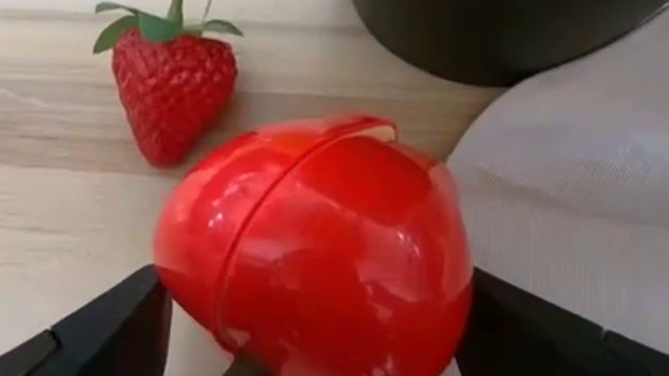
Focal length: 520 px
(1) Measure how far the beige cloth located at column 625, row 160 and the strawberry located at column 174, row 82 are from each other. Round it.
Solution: 11 cm
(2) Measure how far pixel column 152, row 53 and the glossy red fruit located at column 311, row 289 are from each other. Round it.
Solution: 8 cm
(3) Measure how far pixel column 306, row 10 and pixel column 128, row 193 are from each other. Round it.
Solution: 8 cm
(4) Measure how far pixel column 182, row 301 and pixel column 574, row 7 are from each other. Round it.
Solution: 10 cm
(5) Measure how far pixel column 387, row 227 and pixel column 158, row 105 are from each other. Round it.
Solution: 7 cm
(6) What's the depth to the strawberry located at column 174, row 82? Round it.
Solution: 12 cm
